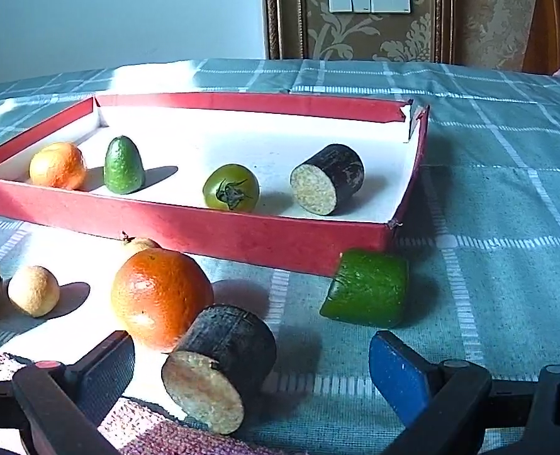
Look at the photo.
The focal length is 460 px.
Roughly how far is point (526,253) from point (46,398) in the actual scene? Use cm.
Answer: I'd say 25.2 cm.
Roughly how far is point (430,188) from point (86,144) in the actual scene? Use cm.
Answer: I'd say 30.3 cm.
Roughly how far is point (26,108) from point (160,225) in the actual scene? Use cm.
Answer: I'd say 44.7 cm.
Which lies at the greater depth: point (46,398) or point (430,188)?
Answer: Point (430,188) is farther.
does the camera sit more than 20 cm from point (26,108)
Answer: yep
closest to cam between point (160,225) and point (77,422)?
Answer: Point (77,422) is closer.
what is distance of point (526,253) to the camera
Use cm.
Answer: Estimated at 24.5 cm.
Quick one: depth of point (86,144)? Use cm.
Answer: The camera is 40.9 cm from point (86,144).
